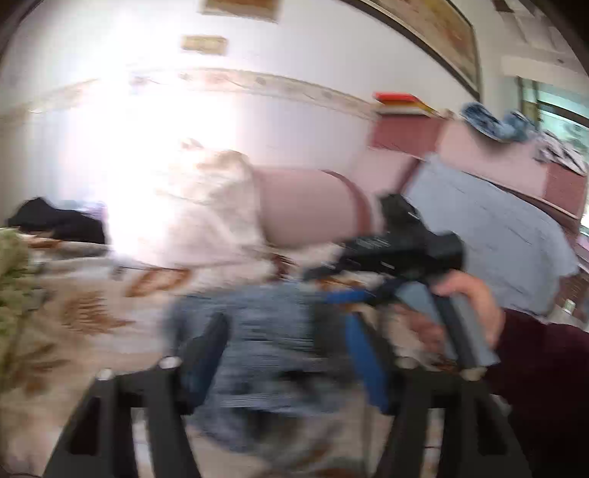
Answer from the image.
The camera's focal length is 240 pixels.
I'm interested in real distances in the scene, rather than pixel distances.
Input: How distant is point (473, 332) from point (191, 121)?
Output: 92.0cm
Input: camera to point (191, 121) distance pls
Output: 70.7cm
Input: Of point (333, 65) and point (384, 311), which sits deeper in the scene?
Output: Point (333, 65)
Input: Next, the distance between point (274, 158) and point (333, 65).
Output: 53.3cm
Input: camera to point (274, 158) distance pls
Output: 89.6cm
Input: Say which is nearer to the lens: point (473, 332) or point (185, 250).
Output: Point (473, 332)
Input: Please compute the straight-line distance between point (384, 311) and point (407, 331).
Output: 6.8cm
